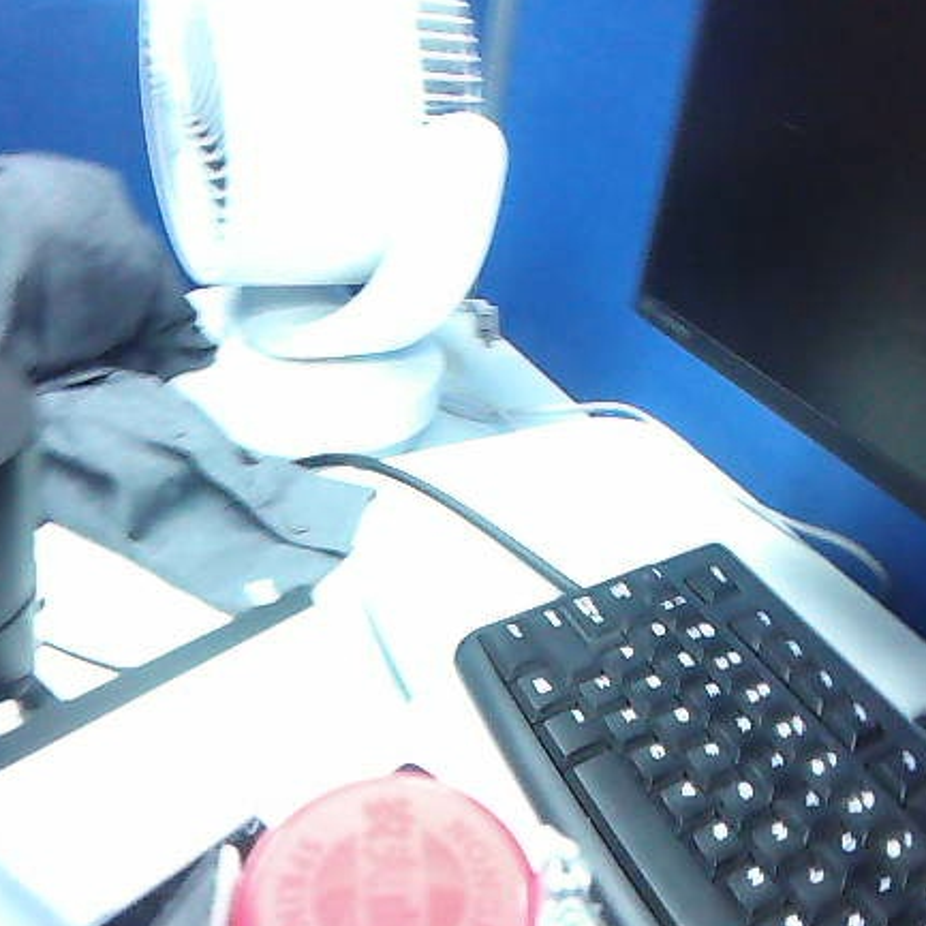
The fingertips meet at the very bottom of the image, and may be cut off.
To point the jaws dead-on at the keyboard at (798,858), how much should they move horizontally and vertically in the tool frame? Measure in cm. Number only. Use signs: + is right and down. 11.4, 19.2
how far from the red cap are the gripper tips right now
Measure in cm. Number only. 0.6
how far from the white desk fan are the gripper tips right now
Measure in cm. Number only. 43.8
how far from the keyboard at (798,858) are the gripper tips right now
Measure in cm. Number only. 27.4
